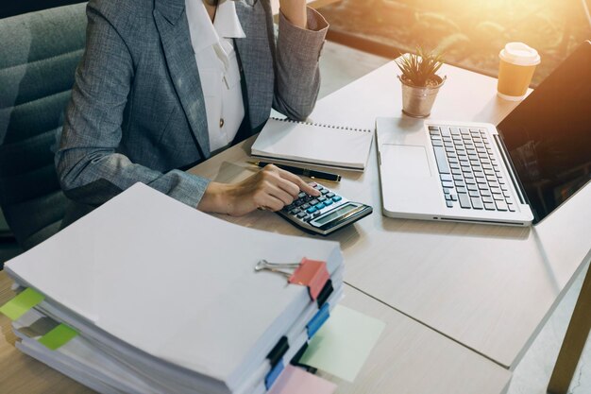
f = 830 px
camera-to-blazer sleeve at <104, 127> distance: 1.35 metres
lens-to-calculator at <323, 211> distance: 1.28 metres
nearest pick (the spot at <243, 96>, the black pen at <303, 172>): the black pen at <303, 172>
